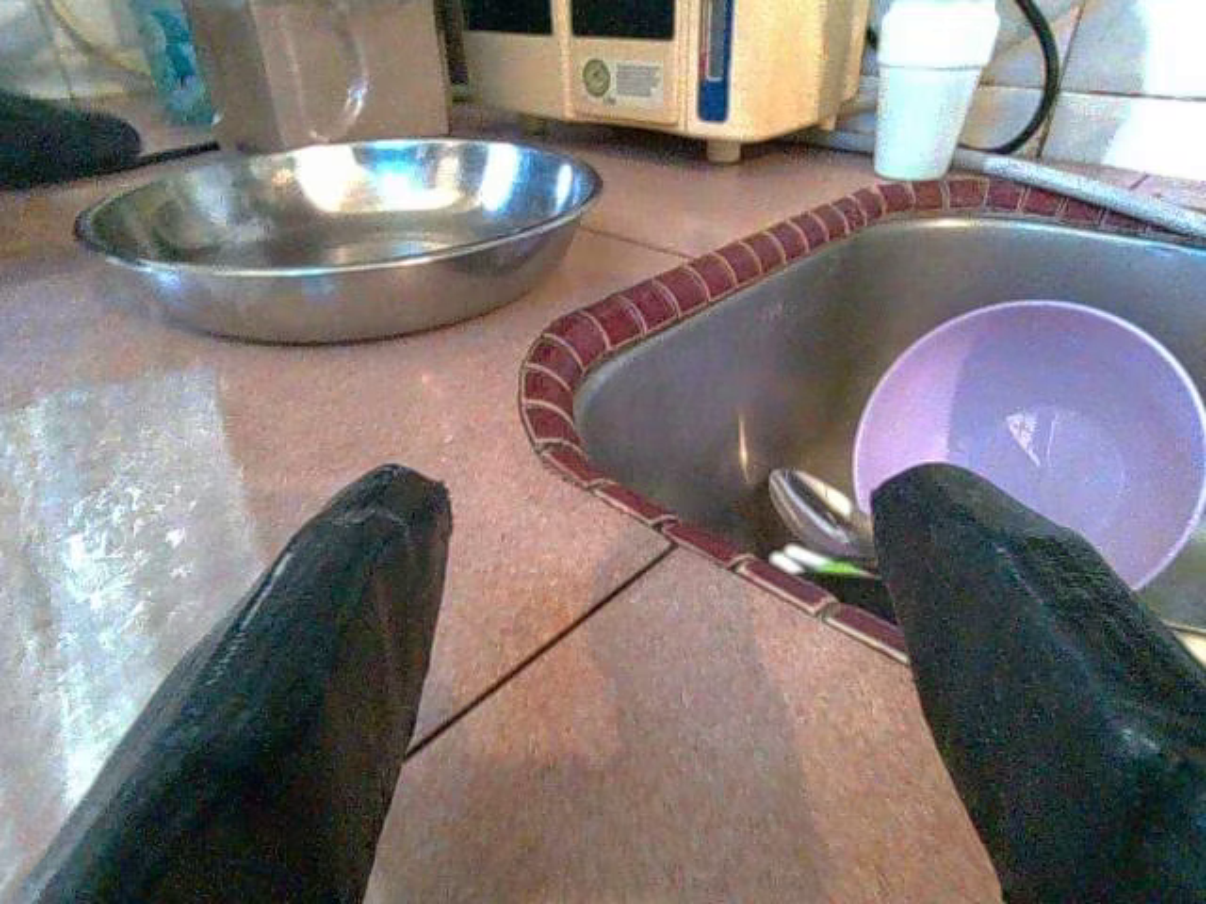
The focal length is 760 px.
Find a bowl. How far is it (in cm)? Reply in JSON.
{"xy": [328, 243], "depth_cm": 32.0}
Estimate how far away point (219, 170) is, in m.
0.32
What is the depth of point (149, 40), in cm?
57.0
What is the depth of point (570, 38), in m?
0.43
